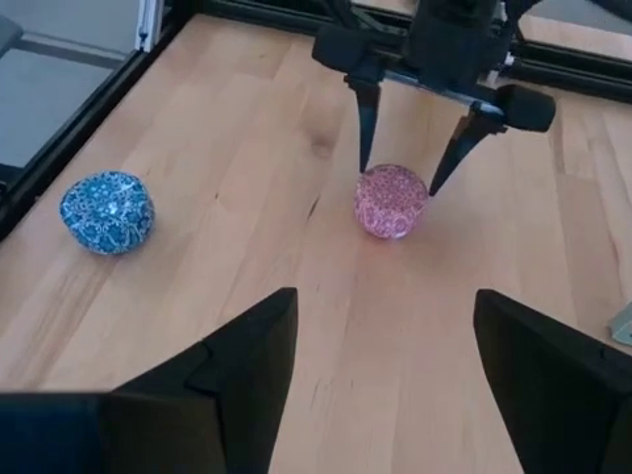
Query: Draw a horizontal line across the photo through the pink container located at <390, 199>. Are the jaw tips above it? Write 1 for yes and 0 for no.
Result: 0
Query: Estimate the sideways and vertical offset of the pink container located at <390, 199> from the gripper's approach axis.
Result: right: 22 mm; down: 43 mm
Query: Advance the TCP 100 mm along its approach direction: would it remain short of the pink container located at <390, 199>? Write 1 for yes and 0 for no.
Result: 1
